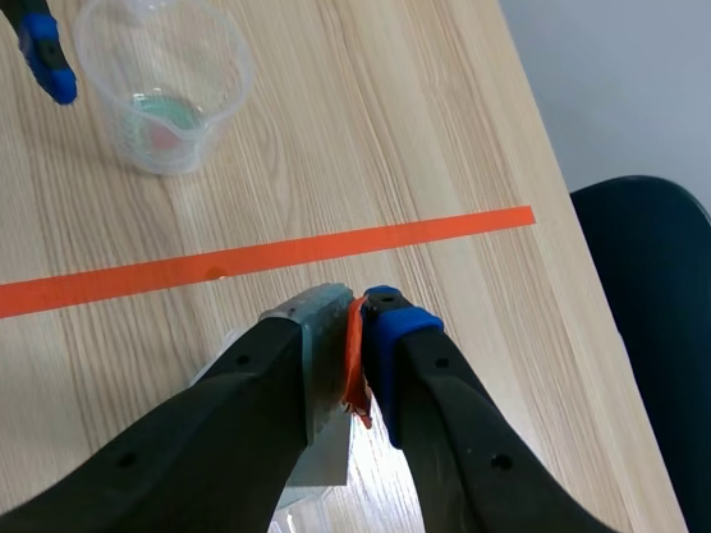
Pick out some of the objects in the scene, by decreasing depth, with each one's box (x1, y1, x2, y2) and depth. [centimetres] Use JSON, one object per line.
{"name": "blue plastic object", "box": [18, 13, 77, 105], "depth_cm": 18.5}
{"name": "blue plastic object", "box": [364, 286, 444, 447], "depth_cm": 10.5}

